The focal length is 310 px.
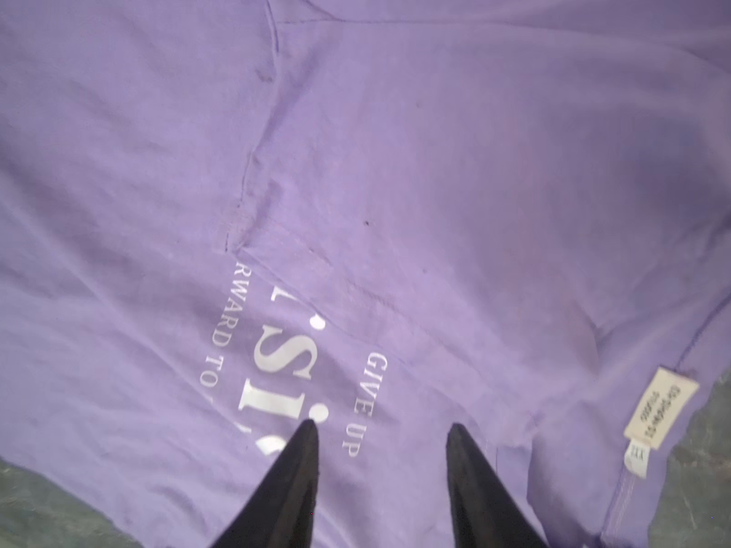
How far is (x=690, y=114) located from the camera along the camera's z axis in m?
0.122

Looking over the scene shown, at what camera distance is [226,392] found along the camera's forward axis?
19.0 centimetres

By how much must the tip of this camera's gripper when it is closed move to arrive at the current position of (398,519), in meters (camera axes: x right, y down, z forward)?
(0.016, 0.095, 0.100)

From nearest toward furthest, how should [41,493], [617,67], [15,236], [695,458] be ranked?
[617,67] < [695,458] < [15,236] < [41,493]

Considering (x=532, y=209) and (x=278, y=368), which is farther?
(x=278, y=368)

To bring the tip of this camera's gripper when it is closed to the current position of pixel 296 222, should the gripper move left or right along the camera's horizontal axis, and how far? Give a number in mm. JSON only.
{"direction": "left", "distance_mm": 39}

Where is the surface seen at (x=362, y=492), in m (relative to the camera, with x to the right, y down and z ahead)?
(-0.001, 0.126, 0.195)

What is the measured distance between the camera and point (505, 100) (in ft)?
0.429

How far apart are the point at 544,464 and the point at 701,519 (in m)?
0.090

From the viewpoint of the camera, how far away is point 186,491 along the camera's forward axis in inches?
8.49

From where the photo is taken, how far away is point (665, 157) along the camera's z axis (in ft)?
0.417

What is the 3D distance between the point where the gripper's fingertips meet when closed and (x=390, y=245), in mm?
84

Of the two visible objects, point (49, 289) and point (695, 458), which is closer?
point (695, 458)

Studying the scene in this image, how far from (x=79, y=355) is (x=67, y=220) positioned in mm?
78

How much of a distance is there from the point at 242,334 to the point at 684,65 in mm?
236

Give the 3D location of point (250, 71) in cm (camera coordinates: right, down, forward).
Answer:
(-5.3, -8.7, 14.2)

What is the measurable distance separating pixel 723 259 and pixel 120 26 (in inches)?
11.66

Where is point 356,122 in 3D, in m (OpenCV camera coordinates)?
(-0.004, -0.065, 0.141)

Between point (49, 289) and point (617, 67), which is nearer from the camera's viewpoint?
point (617, 67)

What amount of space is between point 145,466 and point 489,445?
22.2 centimetres

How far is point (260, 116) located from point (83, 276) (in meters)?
0.137

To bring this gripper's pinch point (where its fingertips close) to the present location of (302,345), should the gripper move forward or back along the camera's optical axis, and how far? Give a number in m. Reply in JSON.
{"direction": "forward", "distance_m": 0.079}

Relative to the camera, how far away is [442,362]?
0.543ft

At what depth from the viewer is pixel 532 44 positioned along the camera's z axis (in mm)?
124

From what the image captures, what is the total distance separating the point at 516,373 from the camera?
16.1 centimetres

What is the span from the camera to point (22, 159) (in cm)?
17.0

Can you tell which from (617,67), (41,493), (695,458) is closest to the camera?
(617,67)
